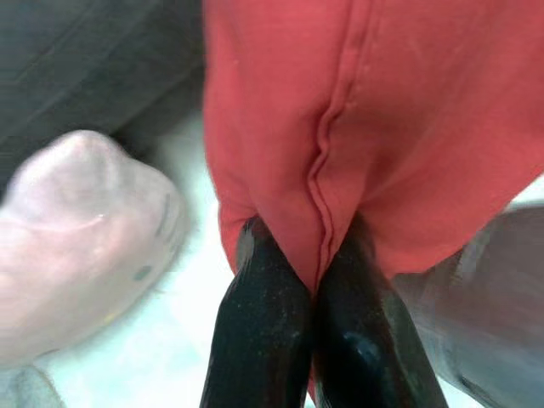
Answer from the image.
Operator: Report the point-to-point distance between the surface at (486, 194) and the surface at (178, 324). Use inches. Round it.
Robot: distance from the surface at (486, 194) to the surface at (178, 324) is roughly 26 inches
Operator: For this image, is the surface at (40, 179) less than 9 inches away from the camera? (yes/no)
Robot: No.
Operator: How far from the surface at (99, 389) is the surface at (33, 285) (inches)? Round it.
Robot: The estimated distance from the surface at (99, 389) to the surface at (33, 285) is 13 inches.
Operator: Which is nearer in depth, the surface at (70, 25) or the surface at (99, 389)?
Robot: When the surface at (70, 25) and the surface at (99, 389) are compared by distance to the camera, the closer is the surface at (70, 25).
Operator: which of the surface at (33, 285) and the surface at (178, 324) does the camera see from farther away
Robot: Depth comparison of the surface at (33, 285) and the surface at (178, 324): the farther is the surface at (178, 324).
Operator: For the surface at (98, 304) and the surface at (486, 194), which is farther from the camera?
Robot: Checking the surface at (98, 304) against the surface at (486, 194), the farther from the camera turns out to be the surface at (98, 304).
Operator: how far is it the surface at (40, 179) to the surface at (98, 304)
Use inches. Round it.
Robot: Going straight from the surface at (40, 179) to the surface at (98, 304) covers 9 inches.
